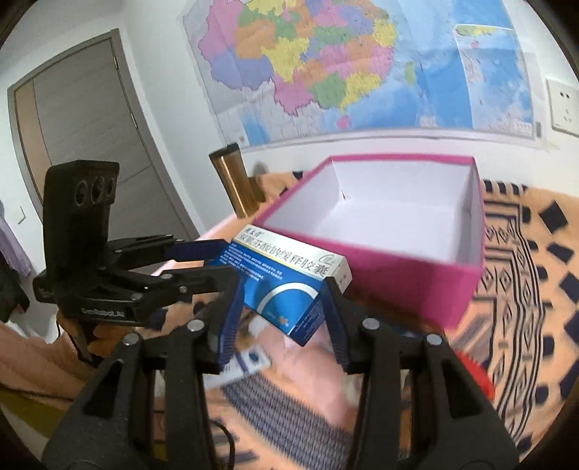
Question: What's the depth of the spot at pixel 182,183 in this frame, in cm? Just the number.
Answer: 138.1

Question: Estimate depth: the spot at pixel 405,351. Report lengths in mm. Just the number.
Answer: 60

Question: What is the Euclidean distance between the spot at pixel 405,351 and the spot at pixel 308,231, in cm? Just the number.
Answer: 35.5

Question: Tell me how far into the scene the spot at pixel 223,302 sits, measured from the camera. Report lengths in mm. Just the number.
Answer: 93

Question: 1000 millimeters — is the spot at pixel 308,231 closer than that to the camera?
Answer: yes

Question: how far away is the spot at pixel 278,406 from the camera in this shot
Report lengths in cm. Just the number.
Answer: 17.9

